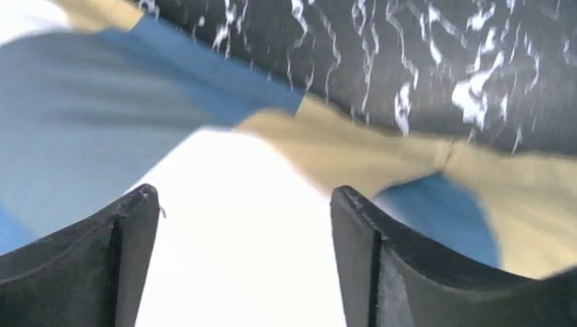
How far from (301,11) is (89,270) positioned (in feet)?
1.139

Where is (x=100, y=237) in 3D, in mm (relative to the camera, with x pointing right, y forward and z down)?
(-41, 96, 16)

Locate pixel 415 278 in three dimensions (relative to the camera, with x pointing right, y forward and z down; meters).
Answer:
(0.021, 0.074, 0.019)

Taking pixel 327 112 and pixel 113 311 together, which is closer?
pixel 113 311

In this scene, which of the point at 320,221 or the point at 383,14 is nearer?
the point at 320,221

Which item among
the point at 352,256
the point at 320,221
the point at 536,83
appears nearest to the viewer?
the point at 352,256

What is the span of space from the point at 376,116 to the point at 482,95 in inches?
3.34

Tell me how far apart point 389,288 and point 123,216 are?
0.066m

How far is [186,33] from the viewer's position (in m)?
0.429

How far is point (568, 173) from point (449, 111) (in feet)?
0.317

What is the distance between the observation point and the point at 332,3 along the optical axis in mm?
383

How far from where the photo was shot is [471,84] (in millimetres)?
357

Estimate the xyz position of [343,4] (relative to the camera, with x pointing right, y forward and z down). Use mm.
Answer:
(47, 380, -138)

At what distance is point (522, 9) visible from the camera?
34.0cm

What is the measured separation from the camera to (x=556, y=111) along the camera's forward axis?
34.1 cm

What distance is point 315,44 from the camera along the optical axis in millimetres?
391

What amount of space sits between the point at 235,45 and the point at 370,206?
32.5 cm

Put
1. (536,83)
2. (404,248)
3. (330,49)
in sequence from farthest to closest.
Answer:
(330,49) > (536,83) > (404,248)

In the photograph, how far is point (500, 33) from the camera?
0.346 metres

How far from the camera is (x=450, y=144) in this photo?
36.4cm

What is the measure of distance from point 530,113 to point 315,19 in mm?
190

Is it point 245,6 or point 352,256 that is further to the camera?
point 245,6

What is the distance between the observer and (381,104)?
1.245 feet
